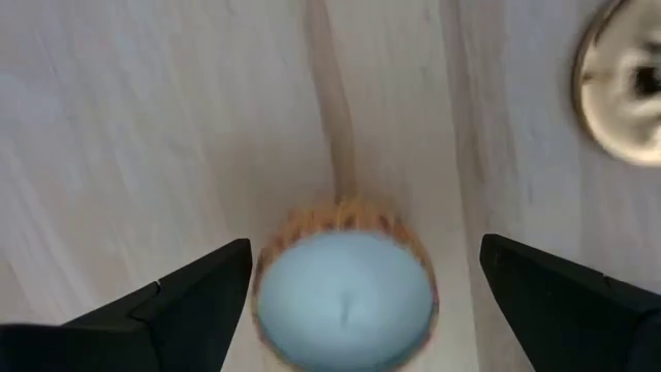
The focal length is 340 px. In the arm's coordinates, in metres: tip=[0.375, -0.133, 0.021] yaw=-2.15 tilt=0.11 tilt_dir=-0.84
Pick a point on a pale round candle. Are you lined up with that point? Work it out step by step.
Pale round candle: at (344, 300)
Where the gripper would land: (364, 247)
Offset right in the image ≈ -0.006 m
Offset up in the image ≈ -0.015 m
Image right, in the arm's axes = (cos(yaw), sin(yaw)) = (cos(-2.15), sin(-2.15)) = (-0.547, -0.837)
Image up, in the arm's axes = (-sin(yaw), cos(yaw)) = (0.837, -0.547)
Move = offset right * image right + offset up * image up = -0.006 * (-0.547, -0.837) + (-0.015) * (0.837, -0.547) = (-0.009, 0.013) m
Target = tip + move = (0.375, -0.133) + (-0.009, 0.013) = (0.366, -0.120) m
Length of the move = sqrt((-0.009)^2 + 0.013^2) = 0.016 m
Lined up (within 0.02 m)? 0.016 < 0.02, so yes
